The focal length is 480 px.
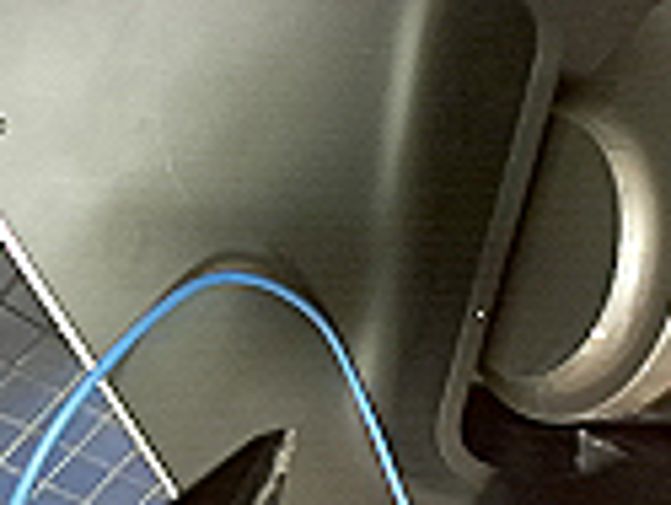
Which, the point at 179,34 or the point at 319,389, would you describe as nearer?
the point at 179,34

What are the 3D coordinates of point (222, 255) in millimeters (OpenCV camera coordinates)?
(-44, 1, 190)

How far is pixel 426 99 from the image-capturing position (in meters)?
0.192

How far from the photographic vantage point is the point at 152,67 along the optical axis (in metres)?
0.174

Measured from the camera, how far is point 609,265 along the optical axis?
0.140 m

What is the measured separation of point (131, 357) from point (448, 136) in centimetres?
14.9

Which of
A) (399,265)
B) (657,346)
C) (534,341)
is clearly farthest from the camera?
(399,265)

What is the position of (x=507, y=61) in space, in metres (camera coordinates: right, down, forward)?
(0.061, -0.067, 0.169)

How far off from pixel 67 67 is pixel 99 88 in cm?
1.1

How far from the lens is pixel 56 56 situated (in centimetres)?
16.6

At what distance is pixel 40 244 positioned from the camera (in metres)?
0.173

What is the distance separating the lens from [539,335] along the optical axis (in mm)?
167

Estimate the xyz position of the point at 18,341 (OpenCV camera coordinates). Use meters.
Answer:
(-0.314, 0.088, 0.485)

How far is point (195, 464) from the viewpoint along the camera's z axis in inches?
7.97

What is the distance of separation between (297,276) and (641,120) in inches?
5.16

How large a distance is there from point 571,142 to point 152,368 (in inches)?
6.88

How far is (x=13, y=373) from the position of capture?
492 mm

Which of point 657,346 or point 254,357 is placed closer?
point 657,346

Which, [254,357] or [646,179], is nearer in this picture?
[646,179]

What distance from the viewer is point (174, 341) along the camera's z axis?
0.191 meters

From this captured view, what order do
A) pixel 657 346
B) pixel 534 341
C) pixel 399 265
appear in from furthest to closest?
pixel 399 265
pixel 534 341
pixel 657 346

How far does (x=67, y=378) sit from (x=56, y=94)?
428 millimetres
